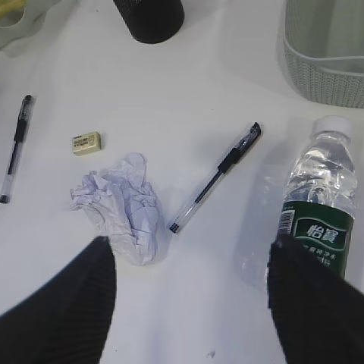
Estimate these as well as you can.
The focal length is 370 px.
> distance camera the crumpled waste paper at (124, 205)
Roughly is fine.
I'd say 37 centimeters.
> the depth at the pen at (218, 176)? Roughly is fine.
40 centimeters or so.
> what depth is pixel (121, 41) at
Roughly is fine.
Maybe 51 centimeters.
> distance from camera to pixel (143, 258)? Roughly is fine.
Around 38 centimeters.
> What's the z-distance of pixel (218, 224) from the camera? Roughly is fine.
I'd say 39 centimeters.
